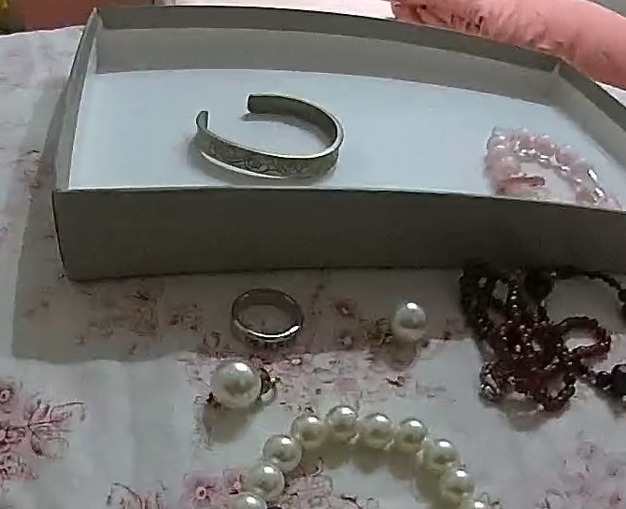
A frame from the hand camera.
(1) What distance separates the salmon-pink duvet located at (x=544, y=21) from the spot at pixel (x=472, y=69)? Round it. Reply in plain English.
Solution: Estimated: 102 cm.
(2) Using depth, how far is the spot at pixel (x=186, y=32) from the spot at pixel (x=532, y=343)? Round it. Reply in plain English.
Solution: Best guess: 25 cm.
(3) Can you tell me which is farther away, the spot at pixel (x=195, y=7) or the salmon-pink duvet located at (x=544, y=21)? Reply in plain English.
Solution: The salmon-pink duvet located at (x=544, y=21) is more distant.
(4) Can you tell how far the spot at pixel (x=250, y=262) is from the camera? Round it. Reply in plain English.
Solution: The spot at pixel (x=250, y=262) sits about 18 cm away.
